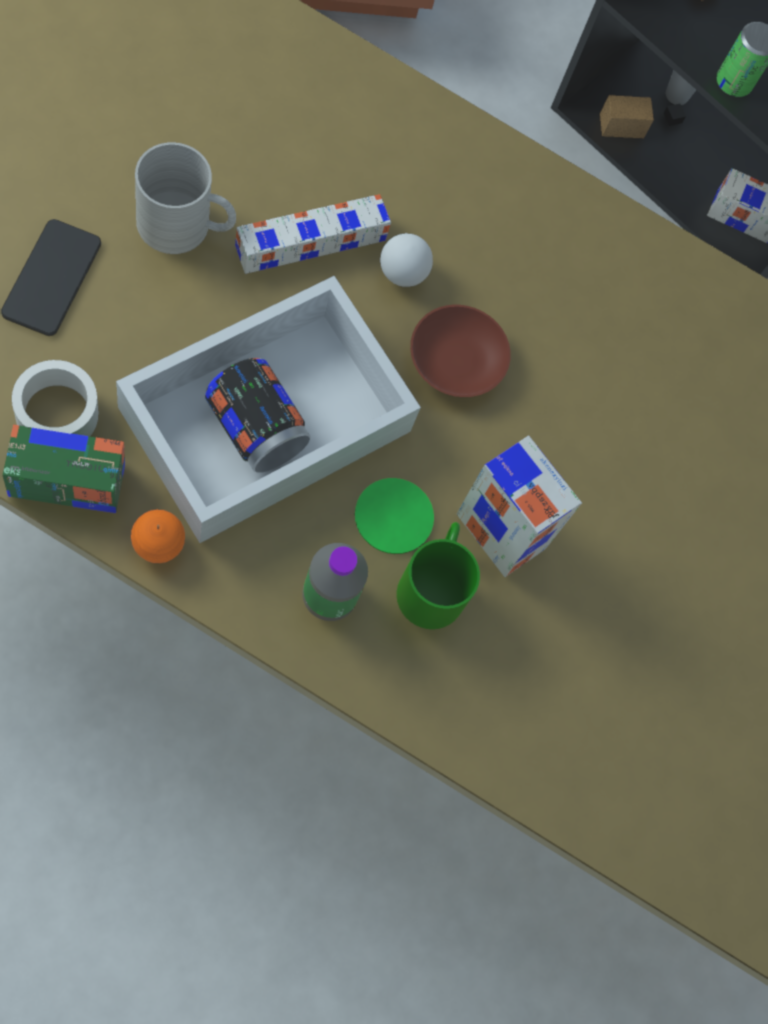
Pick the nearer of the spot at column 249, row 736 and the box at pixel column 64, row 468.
Of the spot at column 249, row 736 and the box at pixel column 64, row 468, nearest the camera position is the box at pixel column 64, row 468.
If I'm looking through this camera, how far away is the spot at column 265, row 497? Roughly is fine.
The photo places the spot at column 265, row 497 at a depth of 173 cm.
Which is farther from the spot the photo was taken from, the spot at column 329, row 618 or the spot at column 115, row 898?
Between the spot at column 115, row 898 and the spot at column 329, row 618, the one that lies farther from the camera is the spot at column 115, row 898.
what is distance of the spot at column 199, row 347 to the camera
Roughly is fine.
The spot at column 199, row 347 lies at roughly 175 cm from the camera.
